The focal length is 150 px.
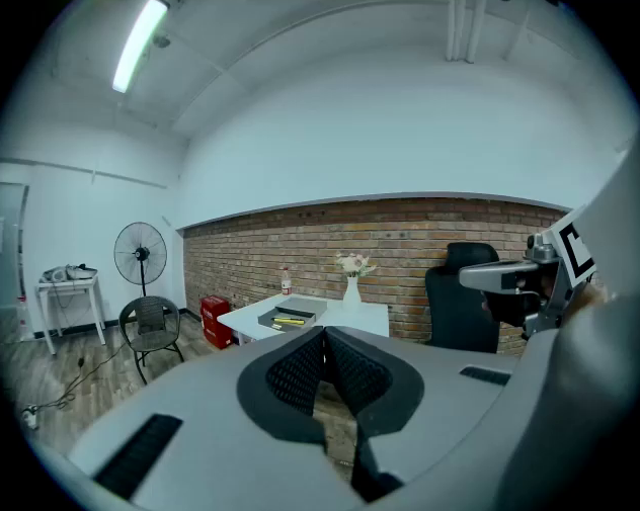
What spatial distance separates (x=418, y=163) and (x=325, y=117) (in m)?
0.735

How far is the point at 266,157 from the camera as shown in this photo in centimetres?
109.6

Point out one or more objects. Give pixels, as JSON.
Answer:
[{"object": "ceiling tube light", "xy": [138, 45]}]

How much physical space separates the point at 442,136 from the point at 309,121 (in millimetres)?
916

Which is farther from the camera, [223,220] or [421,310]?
[223,220]

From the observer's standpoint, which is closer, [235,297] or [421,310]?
[421,310]

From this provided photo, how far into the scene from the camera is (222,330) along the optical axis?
1405mm

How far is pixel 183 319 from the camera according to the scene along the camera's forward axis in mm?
1832

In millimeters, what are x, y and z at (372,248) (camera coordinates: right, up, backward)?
(332, 45, -943)

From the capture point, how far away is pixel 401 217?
0.867m

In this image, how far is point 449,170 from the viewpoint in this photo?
61.9 cm

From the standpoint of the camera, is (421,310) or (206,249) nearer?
(421,310)

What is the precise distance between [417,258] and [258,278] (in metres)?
1.255

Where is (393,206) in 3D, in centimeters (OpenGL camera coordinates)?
(46.2, 30.6, -88.4)

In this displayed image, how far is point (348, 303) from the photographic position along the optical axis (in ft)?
2.640

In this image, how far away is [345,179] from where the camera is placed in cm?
85.6

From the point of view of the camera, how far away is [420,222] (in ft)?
2.696

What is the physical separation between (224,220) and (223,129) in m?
1.210
